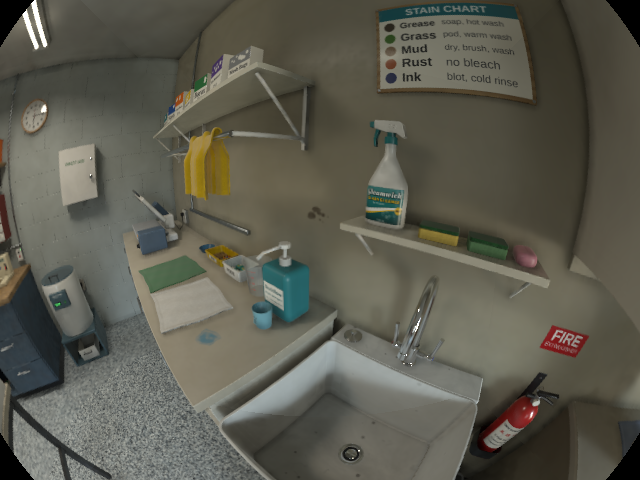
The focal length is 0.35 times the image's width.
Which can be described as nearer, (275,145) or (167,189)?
(275,145)

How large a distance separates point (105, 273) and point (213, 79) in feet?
6.660

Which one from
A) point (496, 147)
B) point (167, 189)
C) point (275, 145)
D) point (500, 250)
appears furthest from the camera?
point (167, 189)

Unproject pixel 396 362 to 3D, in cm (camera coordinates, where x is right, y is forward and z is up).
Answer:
(24.9, 62.9, -39.8)

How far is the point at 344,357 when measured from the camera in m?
0.719

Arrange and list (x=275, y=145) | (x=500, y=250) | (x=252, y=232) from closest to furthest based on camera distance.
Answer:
(x=500, y=250), (x=275, y=145), (x=252, y=232)

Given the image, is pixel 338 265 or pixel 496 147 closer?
pixel 496 147

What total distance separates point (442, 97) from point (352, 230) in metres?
0.430

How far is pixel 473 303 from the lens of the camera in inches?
20.19

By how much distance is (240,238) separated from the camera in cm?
119.3

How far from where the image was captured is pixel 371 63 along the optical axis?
0.517 metres

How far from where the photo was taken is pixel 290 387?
605mm

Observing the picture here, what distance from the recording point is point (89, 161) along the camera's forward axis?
106.0 cm

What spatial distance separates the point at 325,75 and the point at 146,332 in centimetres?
243.1

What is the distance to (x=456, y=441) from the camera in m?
0.368

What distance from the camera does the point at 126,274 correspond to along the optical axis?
5.420 ft

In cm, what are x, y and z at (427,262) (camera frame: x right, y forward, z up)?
(30.3, 58.4, -6.3)

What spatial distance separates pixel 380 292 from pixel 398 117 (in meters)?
0.539

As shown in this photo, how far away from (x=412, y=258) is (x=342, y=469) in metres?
0.760

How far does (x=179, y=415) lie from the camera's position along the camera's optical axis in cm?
95.1

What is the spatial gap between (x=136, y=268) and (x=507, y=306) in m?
1.688

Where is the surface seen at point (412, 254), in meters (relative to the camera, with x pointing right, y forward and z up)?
(0.266, 0.609, -0.042)

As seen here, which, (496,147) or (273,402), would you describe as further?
(273,402)
